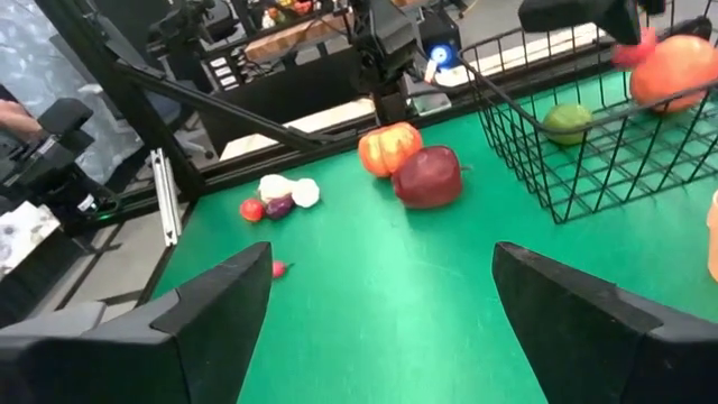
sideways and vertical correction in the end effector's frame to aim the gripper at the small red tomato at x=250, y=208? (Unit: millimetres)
It's 157 millimetres to the left and 132 millimetres down.
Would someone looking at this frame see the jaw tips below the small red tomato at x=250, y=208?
Yes.
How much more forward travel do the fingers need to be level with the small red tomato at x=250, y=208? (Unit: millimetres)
It's 369 millimetres.
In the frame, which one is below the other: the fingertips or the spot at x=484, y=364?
In the frame, the spot at x=484, y=364 is below the fingertips.
